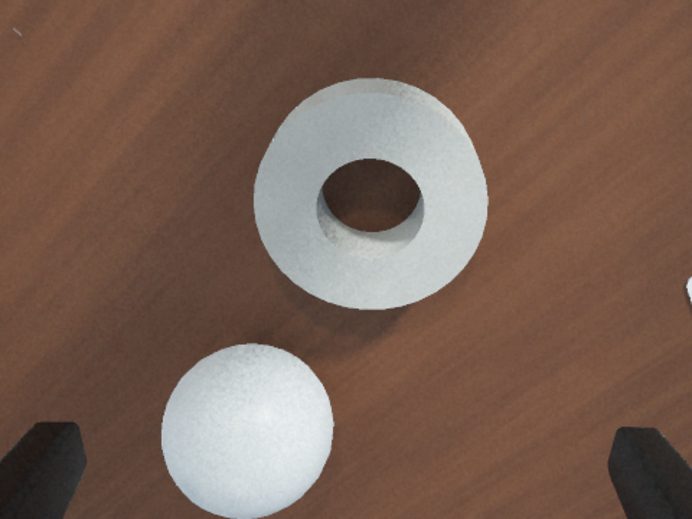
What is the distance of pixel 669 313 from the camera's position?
21.7 centimetres

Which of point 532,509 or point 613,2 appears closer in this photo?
point 613,2

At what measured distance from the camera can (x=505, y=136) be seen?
19.2cm

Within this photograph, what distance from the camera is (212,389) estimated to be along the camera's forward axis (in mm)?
194

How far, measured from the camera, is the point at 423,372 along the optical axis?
235 mm

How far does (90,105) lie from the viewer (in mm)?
195

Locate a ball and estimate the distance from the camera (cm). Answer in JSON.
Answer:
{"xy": [247, 431], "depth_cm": 18.7}

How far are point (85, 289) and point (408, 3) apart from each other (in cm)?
14.6

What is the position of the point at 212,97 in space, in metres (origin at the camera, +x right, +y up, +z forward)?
(-0.040, 0.049, 0.191)

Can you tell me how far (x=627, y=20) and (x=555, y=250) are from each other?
2.89 inches

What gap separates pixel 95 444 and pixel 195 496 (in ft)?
0.283

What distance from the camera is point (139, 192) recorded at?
0.681 feet

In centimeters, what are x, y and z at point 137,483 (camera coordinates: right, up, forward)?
(-8.8, -9.5, 27.0)

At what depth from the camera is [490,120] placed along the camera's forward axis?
0.190m

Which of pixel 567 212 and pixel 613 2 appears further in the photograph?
pixel 567 212

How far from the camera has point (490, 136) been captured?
0.192m

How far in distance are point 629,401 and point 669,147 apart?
3.96 inches

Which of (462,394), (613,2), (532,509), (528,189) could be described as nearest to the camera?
(613,2)
